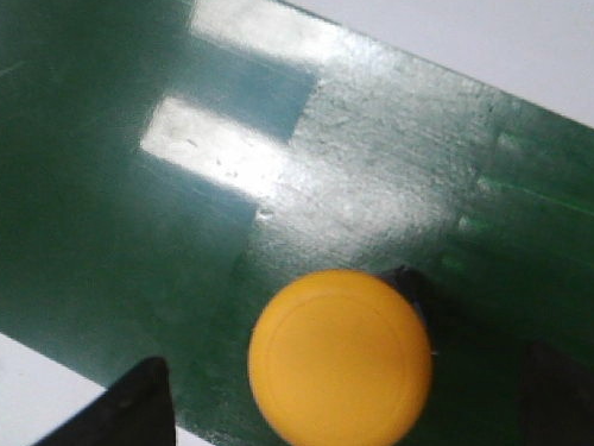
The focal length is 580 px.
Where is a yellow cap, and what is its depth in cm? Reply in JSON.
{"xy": [340, 363], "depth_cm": 10.3}
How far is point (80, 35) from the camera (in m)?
0.215
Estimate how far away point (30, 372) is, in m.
0.288
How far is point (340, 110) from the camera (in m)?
0.199
